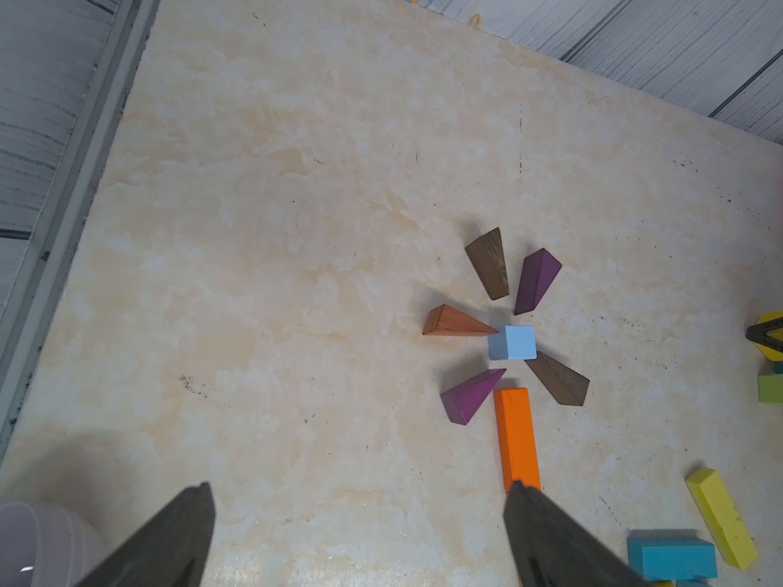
The orange bar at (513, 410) lies at roughly 30.8 centimetres from the camera.
The light-blue cube at (513, 343) lies at roughly 30.2 centimetres from the camera.
The orange bar is positioned to the gripper's right.
To bring the tool in line with the light-blue cube at (513, 343), nudge it right.
